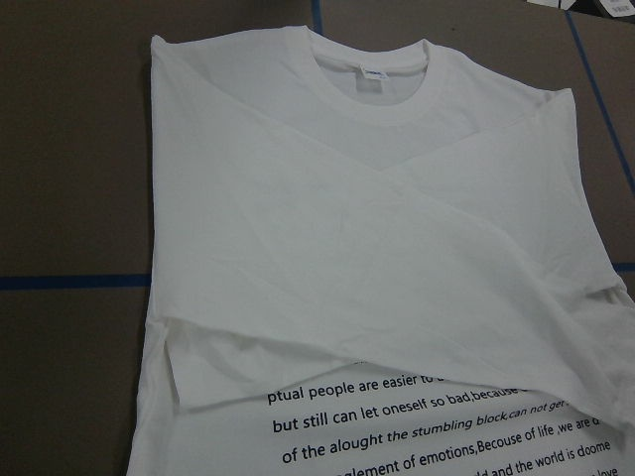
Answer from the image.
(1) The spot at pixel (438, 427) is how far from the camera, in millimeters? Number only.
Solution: 383
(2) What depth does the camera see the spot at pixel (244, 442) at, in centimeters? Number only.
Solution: 33.7
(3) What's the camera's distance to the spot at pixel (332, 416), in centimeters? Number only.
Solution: 36.1
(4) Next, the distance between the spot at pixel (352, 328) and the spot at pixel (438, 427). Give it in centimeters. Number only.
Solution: 10.7
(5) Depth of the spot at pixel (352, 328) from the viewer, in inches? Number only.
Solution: 15.4
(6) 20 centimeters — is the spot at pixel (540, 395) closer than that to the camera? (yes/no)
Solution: no
